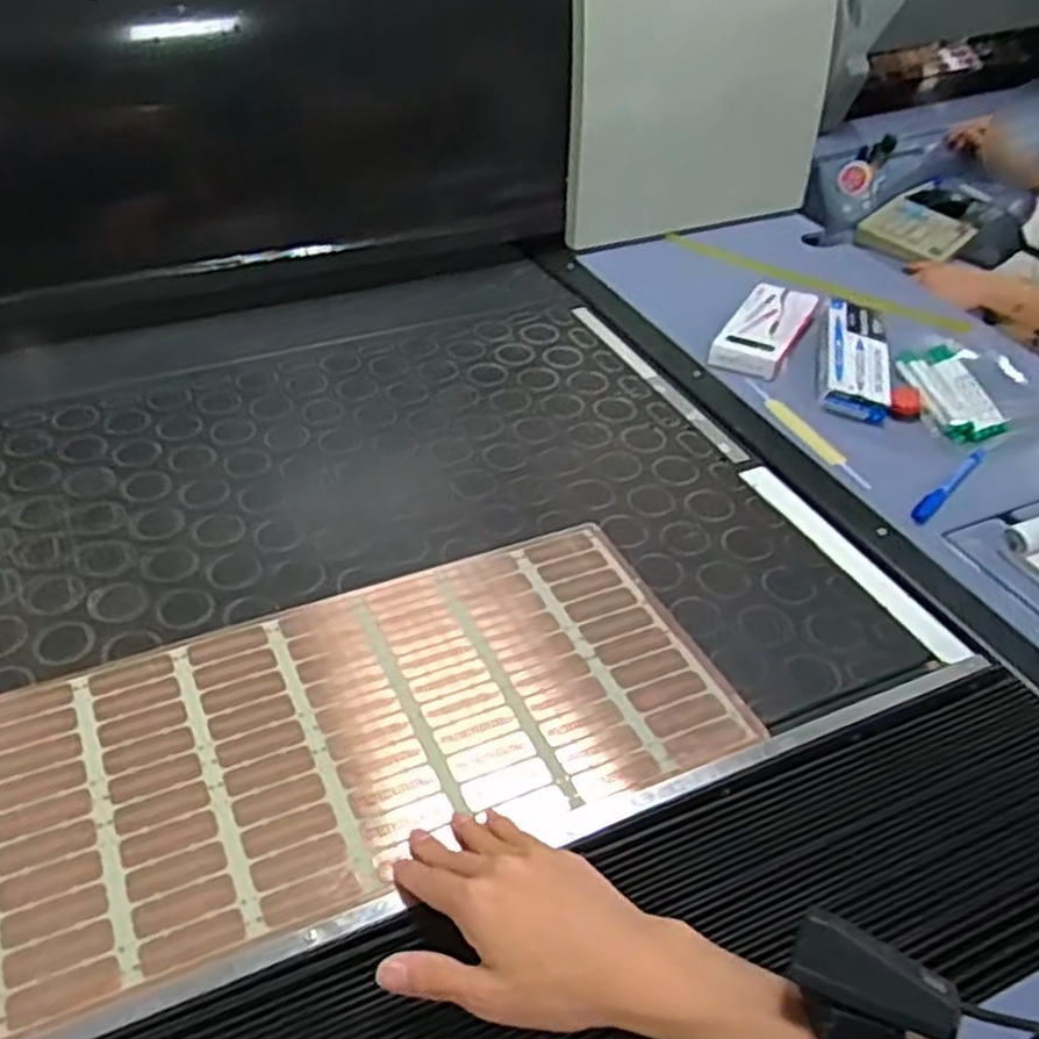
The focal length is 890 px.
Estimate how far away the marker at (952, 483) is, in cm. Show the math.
Opposite edges: (912, 522), (983, 451)
Physical size parallel to the image plane ≈ 9.0 cm
Size in pixels = sqrt((983 - 912)^2 + (522 - 451)^2) = 100 px
Depth = focal length * physical size / size in pixels = 890 * 9.0 / 100 = 80.1 cm
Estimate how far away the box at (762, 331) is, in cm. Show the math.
Opposite edges: (708, 366), (818, 297)
Physical size parallel to the image plane ≈ 14.3 cm
Size in pixels = sqrt((818 - 708)^2 + (366 - 297)^2) = 130 px
Depth = focal length * physical size / size in pixels = 890 * 14.3 / 130 = 97.9 cm
